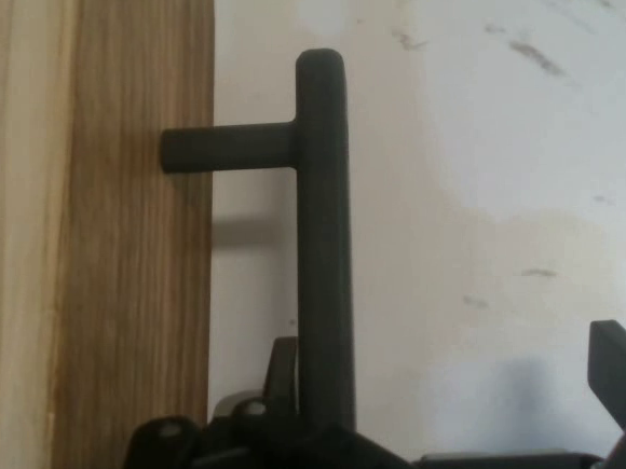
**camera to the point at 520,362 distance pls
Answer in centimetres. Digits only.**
23.3

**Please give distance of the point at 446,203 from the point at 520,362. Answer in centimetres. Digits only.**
6.5

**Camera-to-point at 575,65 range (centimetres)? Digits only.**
25.4

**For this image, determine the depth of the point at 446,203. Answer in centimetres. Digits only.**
24.9

